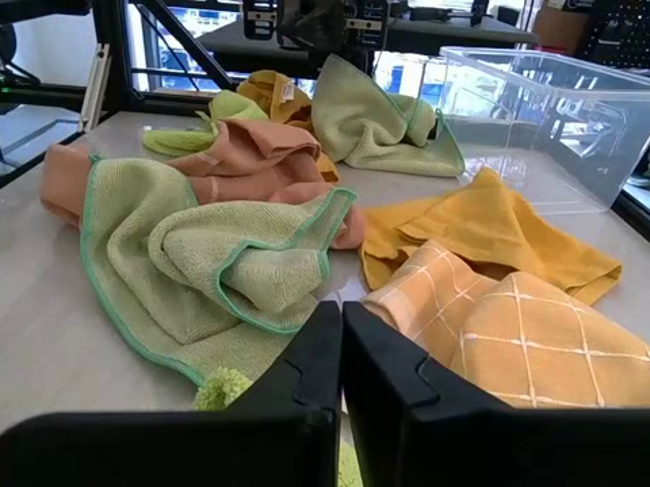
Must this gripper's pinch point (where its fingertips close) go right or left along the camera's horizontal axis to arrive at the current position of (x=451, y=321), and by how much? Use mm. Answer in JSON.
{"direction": "right", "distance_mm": 75}

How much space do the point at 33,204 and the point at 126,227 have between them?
0.596 feet

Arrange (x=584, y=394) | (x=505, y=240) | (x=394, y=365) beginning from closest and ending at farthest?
(x=394, y=365)
(x=584, y=394)
(x=505, y=240)

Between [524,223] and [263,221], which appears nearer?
[263,221]

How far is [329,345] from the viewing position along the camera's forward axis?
0.079 m

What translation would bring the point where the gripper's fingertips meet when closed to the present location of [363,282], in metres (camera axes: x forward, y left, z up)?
(0.281, -0.029, -0.016)

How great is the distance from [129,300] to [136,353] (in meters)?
0.048

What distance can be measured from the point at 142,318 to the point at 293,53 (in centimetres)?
81.7

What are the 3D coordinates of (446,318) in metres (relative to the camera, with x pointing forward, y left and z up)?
(0.286, -0.077, -0.048)

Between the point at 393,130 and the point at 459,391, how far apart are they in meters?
0.575

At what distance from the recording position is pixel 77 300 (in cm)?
32.9

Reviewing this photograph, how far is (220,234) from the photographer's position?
0.318 m

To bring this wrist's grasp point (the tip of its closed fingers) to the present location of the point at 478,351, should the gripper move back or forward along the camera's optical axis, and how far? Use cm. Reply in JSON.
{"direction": "forward", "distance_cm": 13.5}

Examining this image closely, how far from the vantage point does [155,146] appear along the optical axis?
1.923 feet

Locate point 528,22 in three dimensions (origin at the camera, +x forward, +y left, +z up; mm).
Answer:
(2161, -984, 1073)

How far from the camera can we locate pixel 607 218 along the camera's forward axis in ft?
1.814

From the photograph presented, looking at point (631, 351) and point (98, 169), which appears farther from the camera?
point (98, 169)

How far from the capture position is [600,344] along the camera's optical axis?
25.3cm

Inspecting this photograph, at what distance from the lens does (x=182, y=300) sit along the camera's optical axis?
0.325 m

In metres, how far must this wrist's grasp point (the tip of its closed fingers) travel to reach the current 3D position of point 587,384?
0.196

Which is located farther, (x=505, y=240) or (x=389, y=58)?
(x=389, y=58)

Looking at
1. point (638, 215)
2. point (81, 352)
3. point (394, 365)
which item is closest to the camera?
point (394, 365)

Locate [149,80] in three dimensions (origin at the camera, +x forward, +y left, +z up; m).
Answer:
(0.739, 0.303, 0.282)

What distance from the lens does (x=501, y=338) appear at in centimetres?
25.1

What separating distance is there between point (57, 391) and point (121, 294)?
0.280 feet

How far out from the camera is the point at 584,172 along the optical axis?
55.1cm

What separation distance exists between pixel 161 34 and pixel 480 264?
2.046 ft
